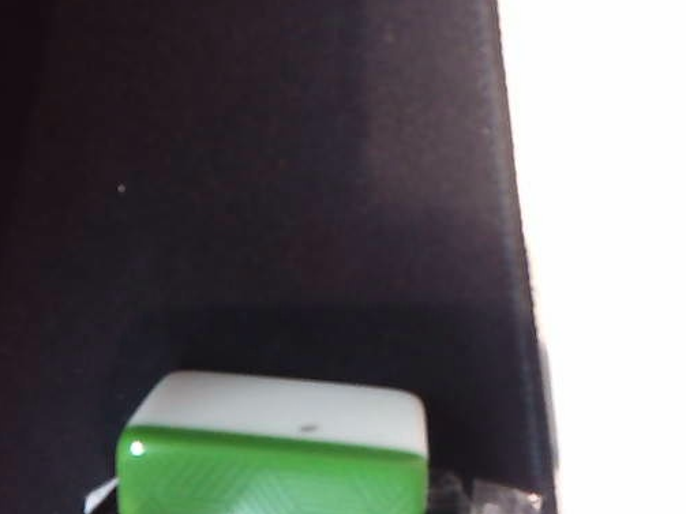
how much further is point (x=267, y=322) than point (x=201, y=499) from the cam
2.1 cm
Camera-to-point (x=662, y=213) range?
9.4 cm
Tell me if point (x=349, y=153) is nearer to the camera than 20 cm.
yes
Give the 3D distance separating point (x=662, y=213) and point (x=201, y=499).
7.8 cm
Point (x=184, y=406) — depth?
9.1 cm
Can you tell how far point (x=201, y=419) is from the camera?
8.8 cm
